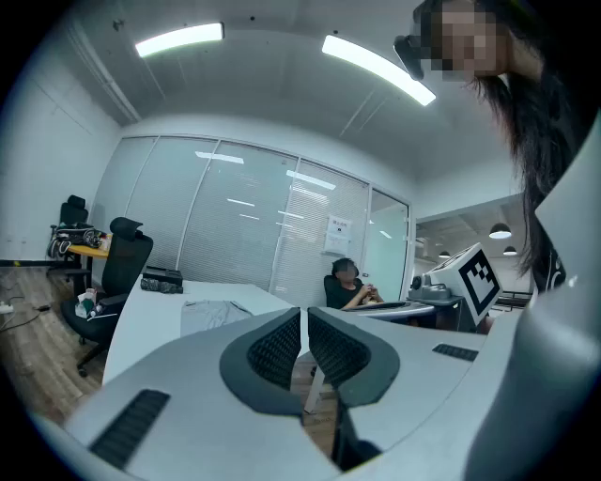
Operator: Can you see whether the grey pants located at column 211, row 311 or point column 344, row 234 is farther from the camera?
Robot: point column 344, row 234
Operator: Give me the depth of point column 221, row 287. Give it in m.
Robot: 1.001m
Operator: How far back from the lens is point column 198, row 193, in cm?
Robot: 138.2cm
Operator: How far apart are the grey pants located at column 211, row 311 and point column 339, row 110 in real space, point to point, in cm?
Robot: 312.0cm
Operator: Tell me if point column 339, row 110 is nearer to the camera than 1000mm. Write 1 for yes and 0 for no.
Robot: 0
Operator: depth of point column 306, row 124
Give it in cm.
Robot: 176.1cm
